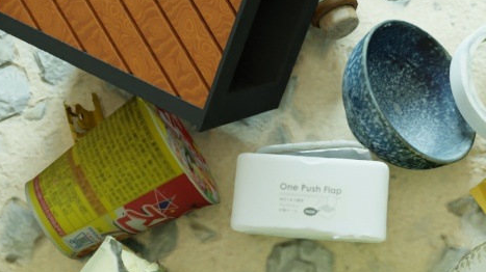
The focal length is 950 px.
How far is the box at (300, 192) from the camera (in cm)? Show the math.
Edge pixels: (233, 185), (389, 193)
Physical size ≈ 11.0 cm
Size in pixels = √((389 - 233)² + (193 - 185)²) = 156 px
Depth = focal length · physical size / size in pixels = 950 · 11.0 / 156 = 67.0 cm
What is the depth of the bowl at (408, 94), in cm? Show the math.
Edge pixels: (408, 22), (408, 169)
Physical size ≈ 10.8 cm
Size in pixels = 169 - 22 = 147 px
Depth = focal length · physical size / size in pixels = 950 · 10.8 / 147 = 69.8 cm
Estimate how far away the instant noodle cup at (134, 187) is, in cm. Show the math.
Edge pixels: (29, 202), (192, 138)
Physical size ≈ 12.6 cm
Size in pixels = √((192 - 29)² + (202 - 138)²) = 175 px
Depth = focal length · physical size / size in pixels = 950 · 12.6 / 175 = 68.4 cm
